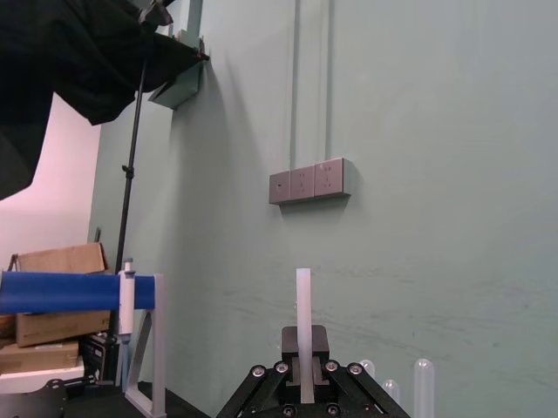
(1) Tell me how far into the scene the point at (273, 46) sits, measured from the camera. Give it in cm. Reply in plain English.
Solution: Somewhere near 118.0 cm.
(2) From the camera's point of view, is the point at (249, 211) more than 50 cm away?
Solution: Yes
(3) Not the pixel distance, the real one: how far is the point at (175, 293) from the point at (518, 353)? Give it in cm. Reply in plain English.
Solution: It's about 121.8 cm.
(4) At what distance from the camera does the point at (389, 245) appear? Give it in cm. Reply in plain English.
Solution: It's about 75.6 cm away.
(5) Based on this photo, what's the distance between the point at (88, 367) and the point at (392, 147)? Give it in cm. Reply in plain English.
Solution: ~174.9 cm
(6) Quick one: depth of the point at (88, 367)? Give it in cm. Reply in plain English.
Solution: 167.0 cm or so.
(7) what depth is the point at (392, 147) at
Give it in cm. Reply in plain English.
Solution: The camera is 78.6 cm from the point at (392, 147).
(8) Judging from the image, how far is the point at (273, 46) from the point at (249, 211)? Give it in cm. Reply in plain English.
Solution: Around 57.6 cm.
